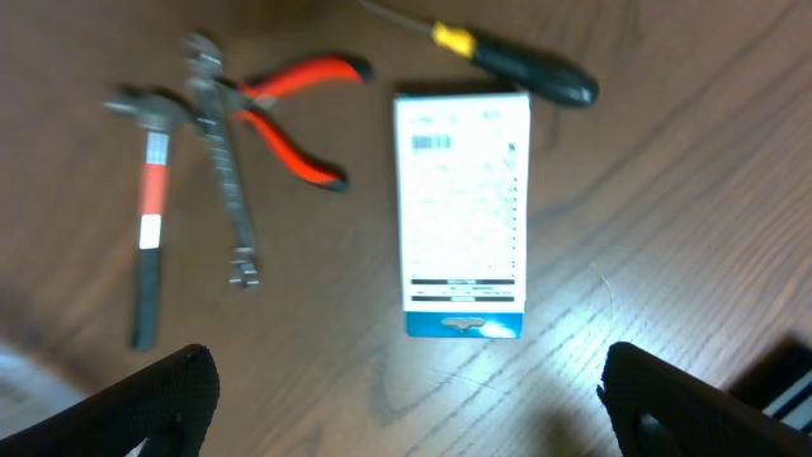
Please report the left/right offset of the small screwdriver from the gripper. Tell me briefly. Estimate: 7.5 centimeters right.
Please report the left/right offset of the hammer from the gripper. Tell me briefly. Estimate: 15.5 centimeters left.
Give the depth of the small screwdriver relative to the camera. Tell me briefly. Its depth is about 23.3 centimeters.
